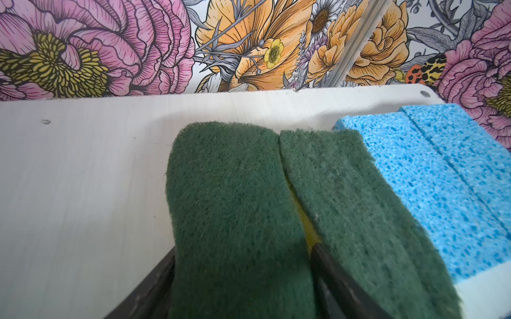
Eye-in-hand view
Which border of the frame, right or left, lies furthest from the blue sponge at (437, 184)?
a. right
b. left
b. left
To move the blue sponge at (437, 184) to the centre of the picture, should it be slid right or left?
a. right
b. left
b. left
If this photo were rotated a quarter turn anticlockwise, which part would the wavy dark-green sponge at (373, 236) end up in, bottom or top?
a. bottom
b. top
b. top
